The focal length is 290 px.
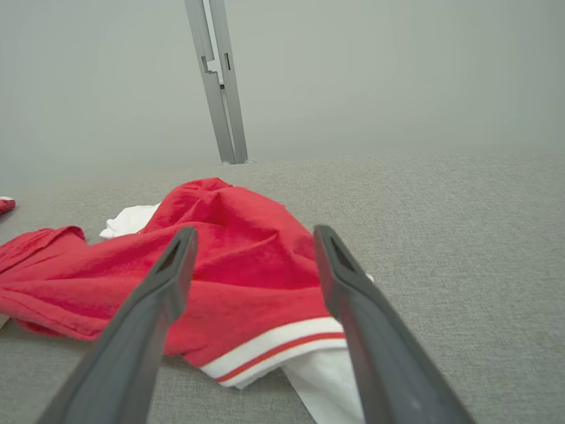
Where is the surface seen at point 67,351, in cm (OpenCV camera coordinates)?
(-17.0, 11.1, 20.9)

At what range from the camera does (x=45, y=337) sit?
0.218 metres

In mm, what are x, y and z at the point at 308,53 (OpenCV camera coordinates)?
(55, -341, 634)

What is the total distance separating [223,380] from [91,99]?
2.607ft

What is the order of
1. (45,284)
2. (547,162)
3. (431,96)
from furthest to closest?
(431,96) → (547,162) → (45,284)

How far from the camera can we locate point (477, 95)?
0.682 m

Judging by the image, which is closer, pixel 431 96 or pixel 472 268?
pixel 472 268

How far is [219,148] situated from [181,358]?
0.636 meters

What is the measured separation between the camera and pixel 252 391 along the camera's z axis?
0.609 feet

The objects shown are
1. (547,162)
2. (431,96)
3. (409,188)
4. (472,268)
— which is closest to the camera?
(472,268)

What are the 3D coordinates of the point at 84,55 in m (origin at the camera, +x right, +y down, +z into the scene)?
(-0.473, -0.377, 0.633)

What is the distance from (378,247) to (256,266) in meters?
0.125

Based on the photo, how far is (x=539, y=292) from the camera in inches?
9.25

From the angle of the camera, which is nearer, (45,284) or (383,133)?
(45,284)

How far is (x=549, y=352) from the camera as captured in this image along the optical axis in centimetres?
20.0

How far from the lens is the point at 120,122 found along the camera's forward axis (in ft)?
2.378

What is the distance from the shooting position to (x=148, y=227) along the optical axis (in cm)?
27.7

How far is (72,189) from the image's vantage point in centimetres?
43.7

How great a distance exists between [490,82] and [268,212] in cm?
68.8

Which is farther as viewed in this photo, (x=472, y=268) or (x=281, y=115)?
(x=281, y=115)

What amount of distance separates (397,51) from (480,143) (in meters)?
0.311

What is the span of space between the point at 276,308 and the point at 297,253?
43 mm

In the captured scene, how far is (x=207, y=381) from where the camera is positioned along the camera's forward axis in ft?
0.624
